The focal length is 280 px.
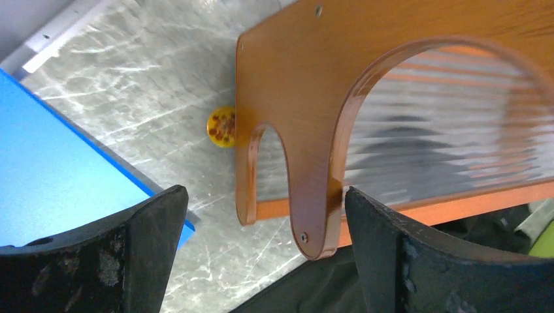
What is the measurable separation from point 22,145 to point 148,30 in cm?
14.3

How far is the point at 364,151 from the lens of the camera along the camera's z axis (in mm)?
346

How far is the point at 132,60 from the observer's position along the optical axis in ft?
0.835

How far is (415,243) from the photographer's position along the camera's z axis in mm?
75

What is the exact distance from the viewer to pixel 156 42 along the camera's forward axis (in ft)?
0.849

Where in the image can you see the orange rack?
[294,72]

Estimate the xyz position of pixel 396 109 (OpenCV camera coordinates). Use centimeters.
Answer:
(14.8, -6.0, 34.5)

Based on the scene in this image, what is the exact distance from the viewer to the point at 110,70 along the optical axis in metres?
0.249

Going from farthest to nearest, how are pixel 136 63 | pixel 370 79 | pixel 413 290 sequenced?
pixel 136 63
pixel 370 79
pixel 413 290

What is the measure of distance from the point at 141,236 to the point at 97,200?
193 millimetres

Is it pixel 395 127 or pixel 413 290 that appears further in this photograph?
pixel 395 127

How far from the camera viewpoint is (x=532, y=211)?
58.9 centimetres

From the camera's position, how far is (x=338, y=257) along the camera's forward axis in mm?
382

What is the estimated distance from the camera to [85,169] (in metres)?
0.247

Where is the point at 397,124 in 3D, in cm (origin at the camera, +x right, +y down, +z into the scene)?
(15.2, -4.3, 35.2)

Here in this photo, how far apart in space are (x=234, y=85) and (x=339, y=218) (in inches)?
7.70

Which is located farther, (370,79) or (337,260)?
(337,260)

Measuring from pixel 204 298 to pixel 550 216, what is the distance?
0.757 meters
